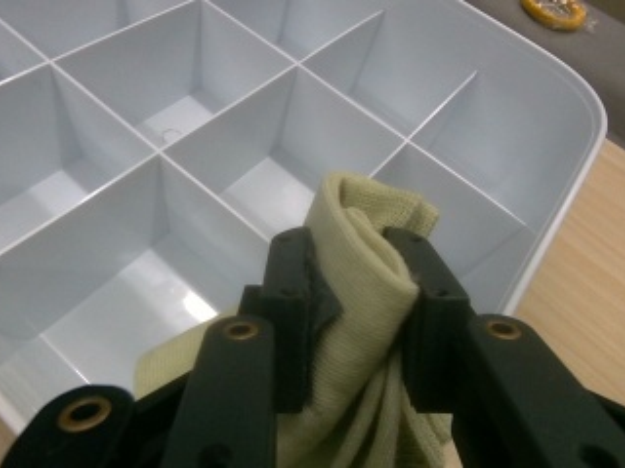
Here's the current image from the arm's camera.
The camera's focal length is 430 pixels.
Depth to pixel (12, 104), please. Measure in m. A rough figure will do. 0.16m
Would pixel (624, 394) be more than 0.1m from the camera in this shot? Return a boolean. True
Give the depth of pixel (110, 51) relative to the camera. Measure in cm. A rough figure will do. 18cm
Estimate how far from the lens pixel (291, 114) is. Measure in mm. 210mm
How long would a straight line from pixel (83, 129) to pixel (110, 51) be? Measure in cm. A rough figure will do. 4cm
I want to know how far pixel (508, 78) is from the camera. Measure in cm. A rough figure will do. 21cm
